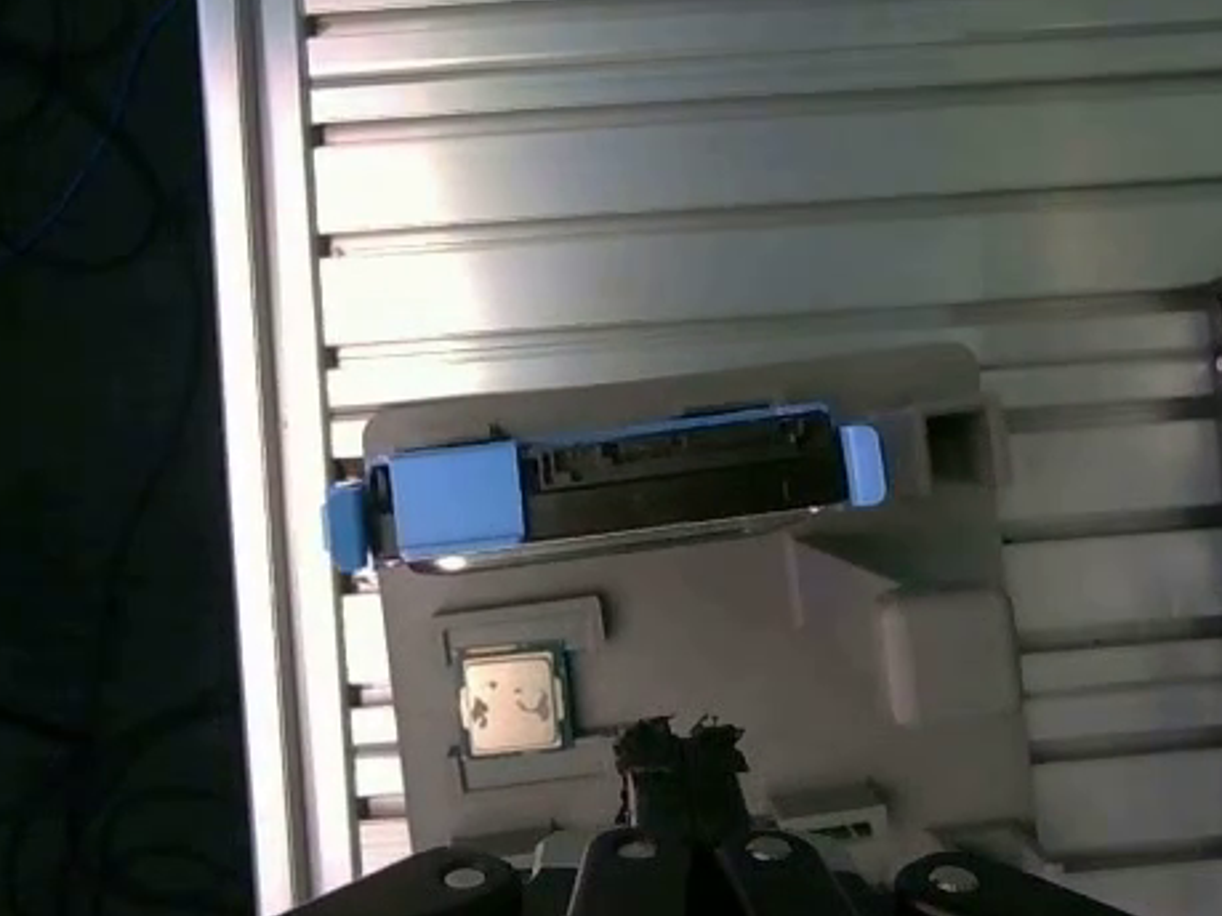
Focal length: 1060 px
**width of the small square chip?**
3.6 cm

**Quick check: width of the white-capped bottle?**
This image doesn't seem to have a white-capped bottle in it.

